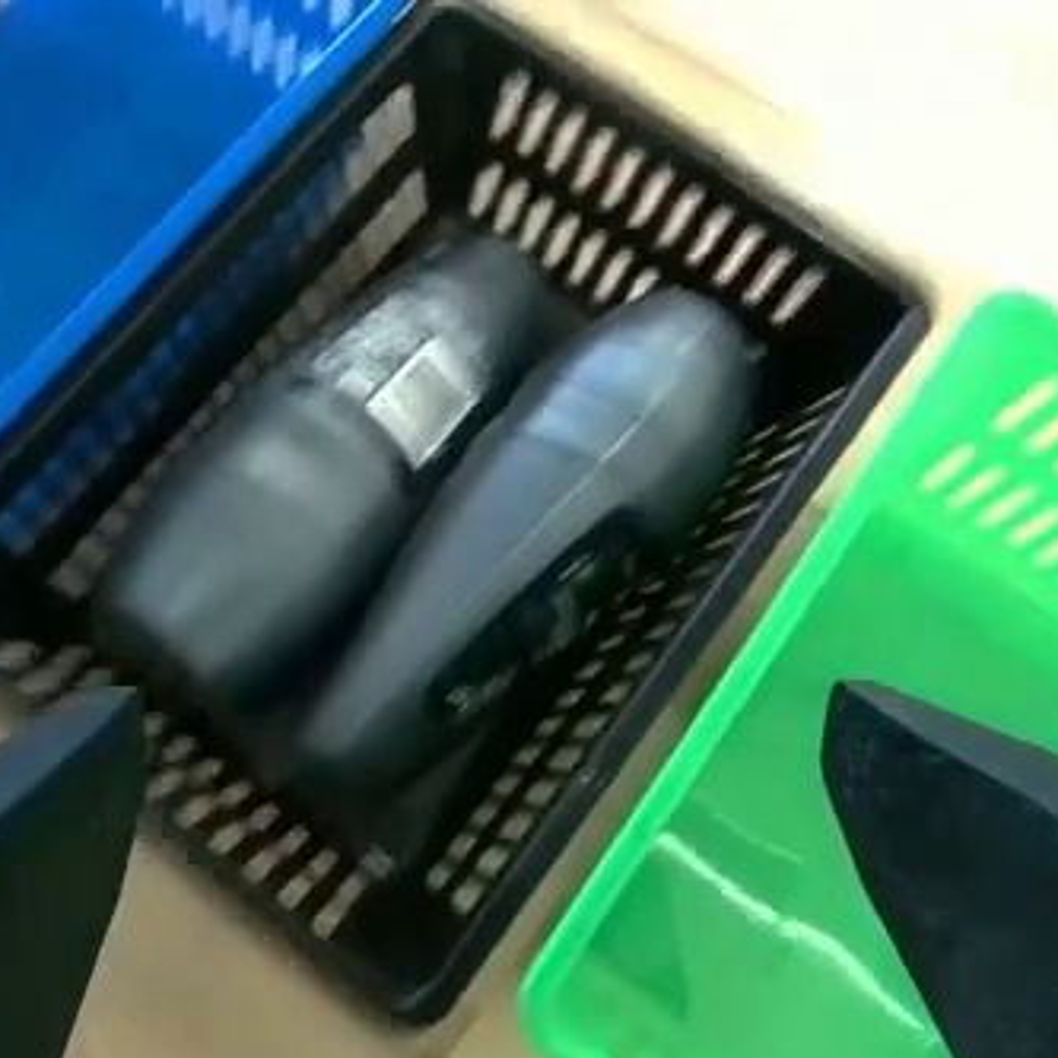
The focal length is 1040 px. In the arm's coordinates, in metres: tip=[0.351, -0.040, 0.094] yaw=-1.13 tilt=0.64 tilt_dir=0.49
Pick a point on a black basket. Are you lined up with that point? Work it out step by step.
Black basket: pixel (449, 951)
Spot straight below the gripper: (487, 794)
Error right in the image: about -0.006 m
Error up in the image: about -0.025 m
Image right, in the arm's axes = (cos(yaw), sin(yaw)) = (cos(-1.13), sin(-1.13)) = (0.427, -0.904)
Image up, in the arm's axes = (-sin(yaw), cos(yaw)) = (0.904, 0.427)
Move = error right * image right + error up * image up = -0.006 * (0.427, -0.904) + (-0.025) * (0.904, 0.427) = (-0.025, -0.005) m
Target = tip + move = (0.351, -0.040) + (-0.025, -0.005) = (0.326, -0.045) m
Length of the move = sqrt((-0.025)^2 + (-0.005)^2) = 0.025 m
Lined up (within 0.02 m)? 0.025 >= 0.02, so no
